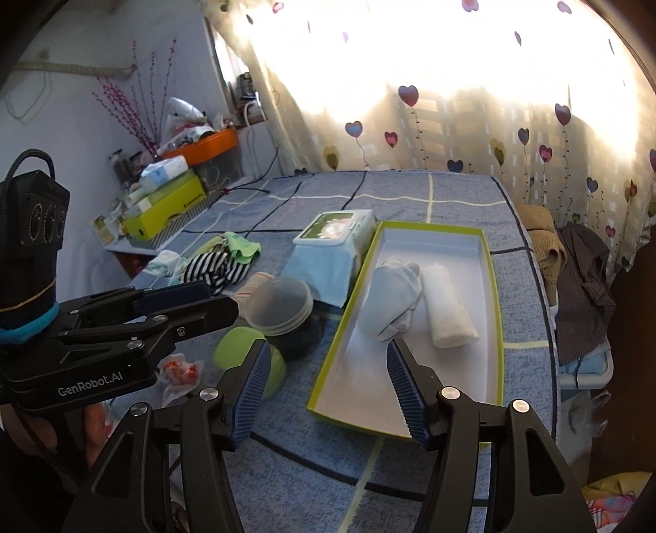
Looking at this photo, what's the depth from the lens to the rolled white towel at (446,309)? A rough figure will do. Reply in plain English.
23 centimeters from the camera.
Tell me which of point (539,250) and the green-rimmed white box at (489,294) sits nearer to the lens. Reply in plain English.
The green-rimmed white box at (489,294) is nearer.
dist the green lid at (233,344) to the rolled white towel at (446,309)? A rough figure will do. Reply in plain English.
It's about 21 centimeters.
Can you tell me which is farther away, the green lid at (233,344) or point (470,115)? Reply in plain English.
Point (470,115) is further.
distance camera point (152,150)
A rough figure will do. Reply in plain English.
Maybe 80 centimeters.
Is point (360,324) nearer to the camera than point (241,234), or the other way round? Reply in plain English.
Going with point (360,324).
